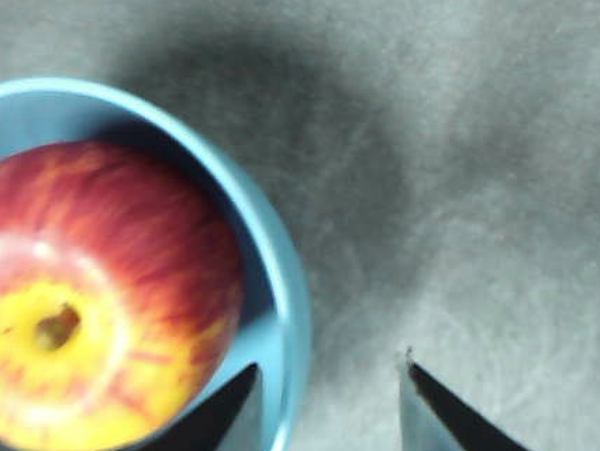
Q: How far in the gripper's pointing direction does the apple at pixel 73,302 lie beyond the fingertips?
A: 0.8 cm
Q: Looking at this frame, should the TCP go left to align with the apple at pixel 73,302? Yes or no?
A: Yes
